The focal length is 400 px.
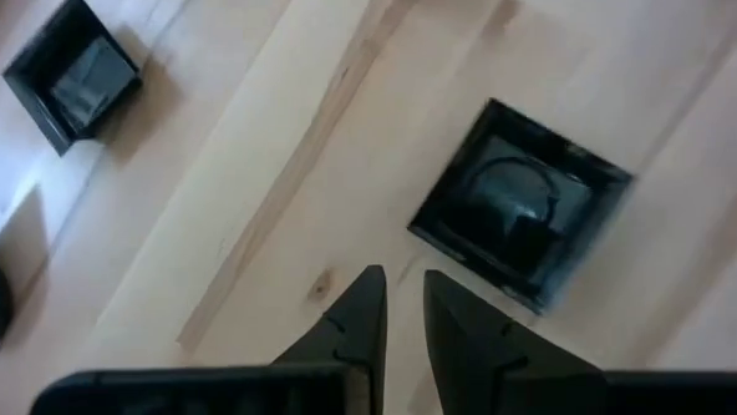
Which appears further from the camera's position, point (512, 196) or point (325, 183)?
point (325, 183)

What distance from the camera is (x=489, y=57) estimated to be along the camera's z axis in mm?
177

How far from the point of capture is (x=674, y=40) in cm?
16.2

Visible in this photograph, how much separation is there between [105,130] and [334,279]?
15.2 centimetres

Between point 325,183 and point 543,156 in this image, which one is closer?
point 543,156

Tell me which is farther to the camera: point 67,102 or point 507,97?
point 67,102

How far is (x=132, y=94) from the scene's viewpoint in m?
0.215

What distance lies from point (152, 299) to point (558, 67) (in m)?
0.223

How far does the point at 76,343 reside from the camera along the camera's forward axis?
0.215 meters

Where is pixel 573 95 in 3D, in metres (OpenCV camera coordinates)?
(0.086, -0.047, 0.169)

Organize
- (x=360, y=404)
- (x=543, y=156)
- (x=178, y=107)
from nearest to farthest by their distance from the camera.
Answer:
(x=360, y=404) < (x=543, y=156) < (x=178, y=107)

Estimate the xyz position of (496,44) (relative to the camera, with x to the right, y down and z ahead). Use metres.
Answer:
(0.056, -0.072, 0.177)

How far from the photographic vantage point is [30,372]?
0.220 m

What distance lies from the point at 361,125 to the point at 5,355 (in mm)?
238

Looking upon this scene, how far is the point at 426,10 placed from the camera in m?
0.185

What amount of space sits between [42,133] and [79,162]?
31 mm

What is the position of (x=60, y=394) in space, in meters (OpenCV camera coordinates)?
(-0.028, 0.017, 0.036)

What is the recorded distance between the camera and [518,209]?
163mm

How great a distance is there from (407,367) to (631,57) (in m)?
0.161

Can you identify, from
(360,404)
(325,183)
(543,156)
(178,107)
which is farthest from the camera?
(178,107)

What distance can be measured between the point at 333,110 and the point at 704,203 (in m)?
0.159

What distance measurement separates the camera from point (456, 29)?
181 millimetres

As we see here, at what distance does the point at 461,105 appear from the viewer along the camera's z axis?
7.04 inches
